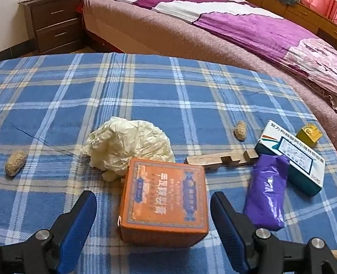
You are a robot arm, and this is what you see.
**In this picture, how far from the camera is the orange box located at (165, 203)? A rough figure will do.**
Roughly 4 in from the viewpoint.

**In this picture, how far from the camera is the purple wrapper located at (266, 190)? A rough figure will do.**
Roughly 6 in from the viewpoint.

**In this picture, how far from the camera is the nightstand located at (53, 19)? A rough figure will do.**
Roughly 44 in from the viewpoint.

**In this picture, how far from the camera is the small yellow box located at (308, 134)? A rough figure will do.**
Roughly 9 in from the viewpoint.

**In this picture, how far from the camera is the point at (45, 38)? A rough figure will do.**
Roughly 46 in from the viewpoint.

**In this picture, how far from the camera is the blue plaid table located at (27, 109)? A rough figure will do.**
Roughly 8 in from the viewpoint.

